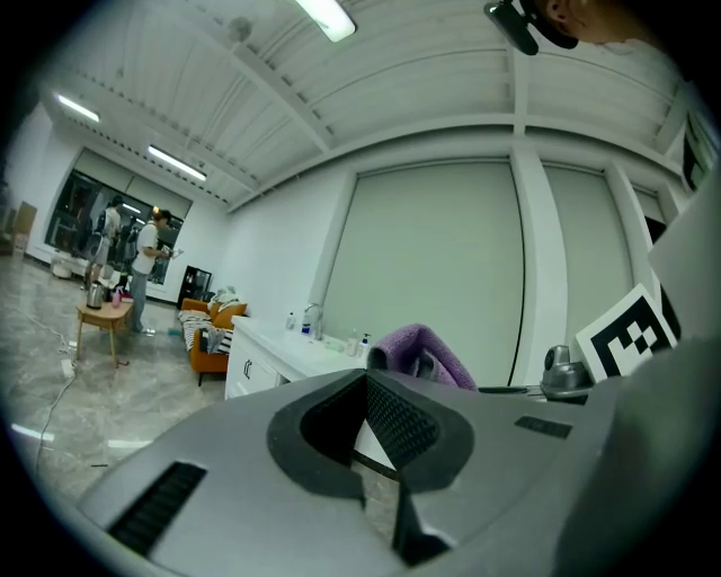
- Please report the distance between the lens and the spot at x=434, y=138.
[a] 123.1 cm [b] 358.3 cm [c] 72.1 cm [d] 210.0 cm
- [a]
- Quick one: depth of the spot at x=374, y=255?
[a] 141.9 cm [b] 202.7 cm
- [a]
- How far off is the spot at x=390, y=347 from whoever took this picture?
[a] 18.2 cm [b] 10.4 cm
- [b]
- the depth at the spot at x=441, y=316?
[a] 163.7 cm [b] 250.7 cm [c] 106.9 cm
- [c]
- Along the viewing direction, how far away is the spot at x=513, y=245?
[a] 93.3 cm [b] 64.0 cm [c] 43.9 cm
- [a]
- depth check: the spot at x=493, y=156 beyond the spot at x=216, y=195?
[a] No [b] Yes
- [a]
- Estimate, in the real 3D scene, the distance from the spot at x=513, y=245 to the spot at x=434, y=138.
[a] 70.7 cm [b] 121.1 cm
- [b]
